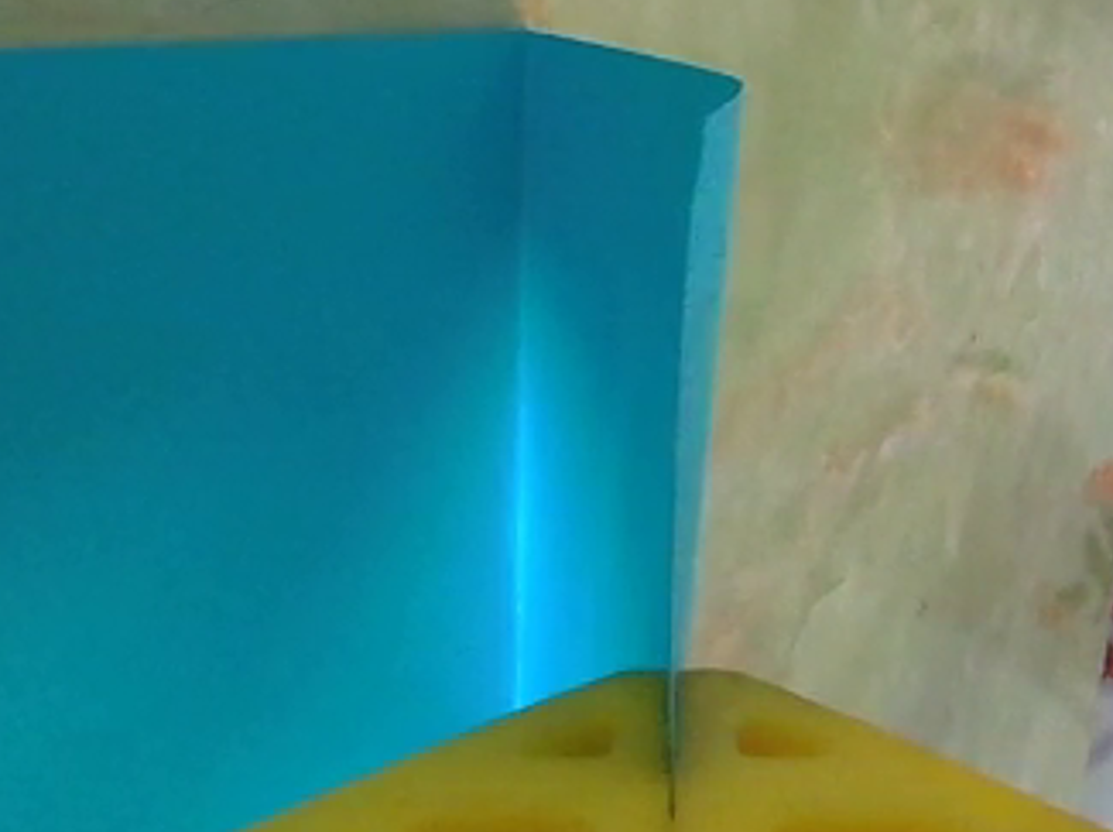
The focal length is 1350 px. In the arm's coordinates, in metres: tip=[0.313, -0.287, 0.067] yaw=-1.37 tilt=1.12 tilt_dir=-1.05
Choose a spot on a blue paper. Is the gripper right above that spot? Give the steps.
Blue paper: at (121, 443)
Going straight down, the gripper lands at: (153, 509)
Error right in the picture ≈ -0.003 m
Error up in the picture ≈ 0.008 m
Picture right, in the arm's axes = (cos(yaw), sin(yaw)) = (cos(-1.37), sin(-1.37)) = (0.199, -0.980)
Picture up, in the arm's axes = (-sin(yaw), cos(yaw)) = (0.980, 0.199)
Move = error right × picture right + error up × picture up = -0.003 × (0.199, -0.980) + 0.008 × (0.980, 0.199) = (0.007, 0.005) m
Goal = tip + move = (0.313, -0.287) + (0.007, 0.005) = (0.320, -0.282) m
Distance to move = √(0.007² + 0.005²) = 0.009 m
Lined up (within 0.02 m)? 0.009 < 0.02, so yes
